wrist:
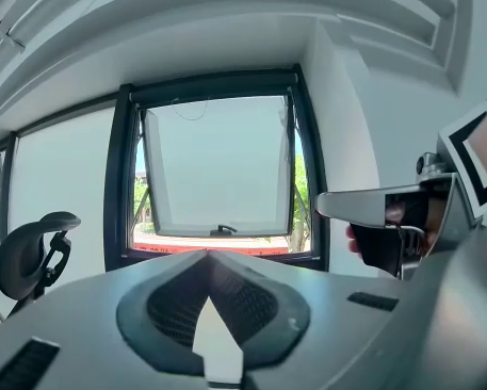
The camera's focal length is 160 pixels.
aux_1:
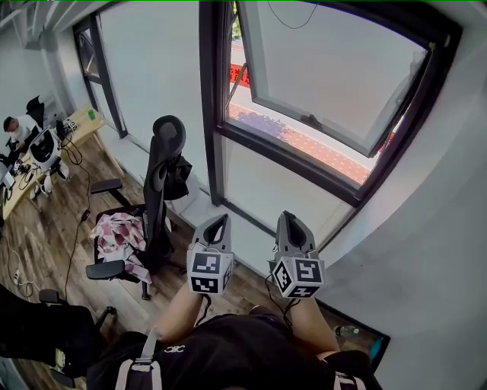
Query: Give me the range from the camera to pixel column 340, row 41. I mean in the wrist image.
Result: 14.1 inches.
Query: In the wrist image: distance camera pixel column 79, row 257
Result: 29.2 inches.
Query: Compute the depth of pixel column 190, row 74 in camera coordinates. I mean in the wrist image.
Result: 24.7 inches.
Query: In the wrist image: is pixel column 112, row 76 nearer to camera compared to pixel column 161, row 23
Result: No.
